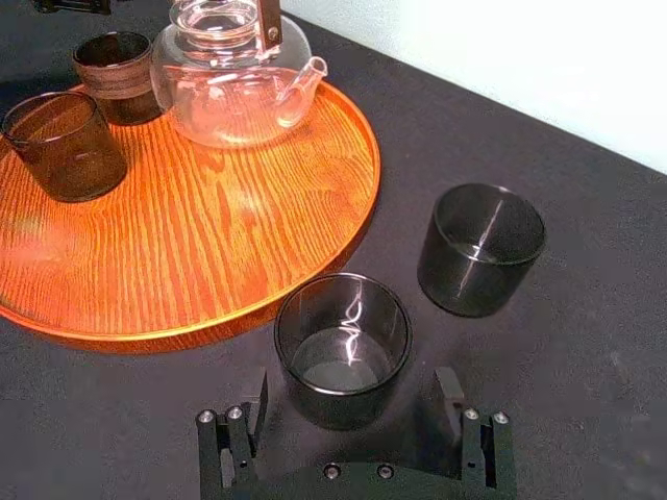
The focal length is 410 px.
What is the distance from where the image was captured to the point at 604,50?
1.097 feet

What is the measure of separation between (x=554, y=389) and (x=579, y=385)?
15 mm

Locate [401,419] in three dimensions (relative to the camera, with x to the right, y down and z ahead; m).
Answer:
(0.036, 0.089, 0.224)

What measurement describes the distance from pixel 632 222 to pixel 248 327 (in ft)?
0.97

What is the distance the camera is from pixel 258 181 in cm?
33.9

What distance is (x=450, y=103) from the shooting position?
1.348ft

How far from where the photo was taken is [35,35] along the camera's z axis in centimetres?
51.5

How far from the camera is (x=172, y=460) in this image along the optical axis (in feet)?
0.69

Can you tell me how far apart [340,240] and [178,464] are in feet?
0.56

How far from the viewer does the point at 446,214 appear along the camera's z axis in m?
0.27

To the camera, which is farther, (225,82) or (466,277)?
(225,82)

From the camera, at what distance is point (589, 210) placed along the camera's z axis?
318 mm

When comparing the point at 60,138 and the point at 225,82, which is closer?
the point at 60,138

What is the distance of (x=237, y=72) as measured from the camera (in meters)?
0.32

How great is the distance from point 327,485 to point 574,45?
1.297ft

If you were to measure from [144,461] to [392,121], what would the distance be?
0.34 m

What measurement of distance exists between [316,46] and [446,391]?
1.499 ft

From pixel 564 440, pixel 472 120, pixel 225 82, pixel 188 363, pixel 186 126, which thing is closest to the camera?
pixel 564 440

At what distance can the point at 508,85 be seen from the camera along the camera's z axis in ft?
1.34

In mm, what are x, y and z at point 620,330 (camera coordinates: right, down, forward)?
(179, 47, 255)

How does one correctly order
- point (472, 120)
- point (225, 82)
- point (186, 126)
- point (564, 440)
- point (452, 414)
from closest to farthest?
point (452, 414), point (564, 440), point (225, 82), point (186, 126), point (472, 120)

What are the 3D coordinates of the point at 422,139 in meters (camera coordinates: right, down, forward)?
(0.079, -0.108, 0.376)
